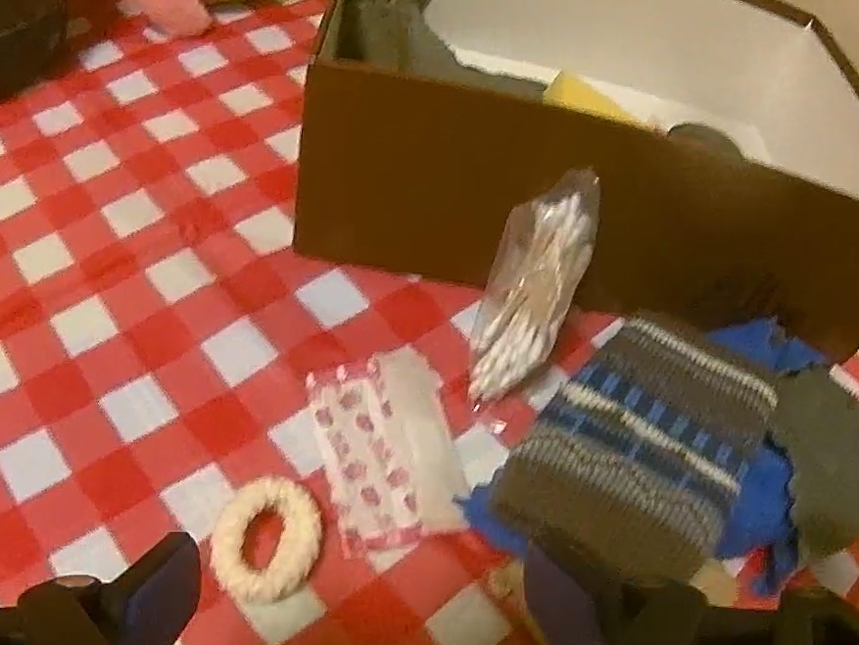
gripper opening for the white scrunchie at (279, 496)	4.1 cm.
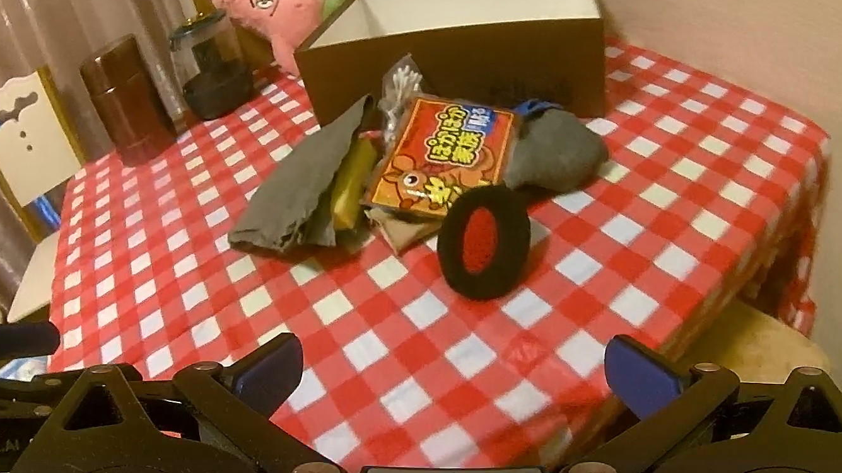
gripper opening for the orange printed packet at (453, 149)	10.2 cm.
